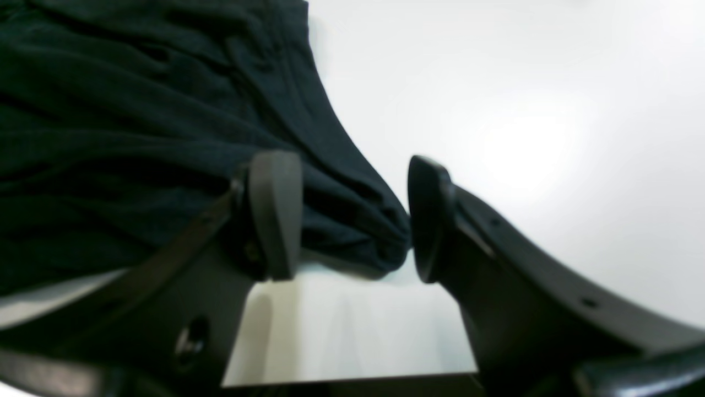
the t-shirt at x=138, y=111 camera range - 0.168 m
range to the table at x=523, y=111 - 0.203 m
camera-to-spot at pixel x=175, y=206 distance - 0.157 m
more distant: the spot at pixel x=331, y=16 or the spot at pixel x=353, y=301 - The spot at pixel x=331, y=16
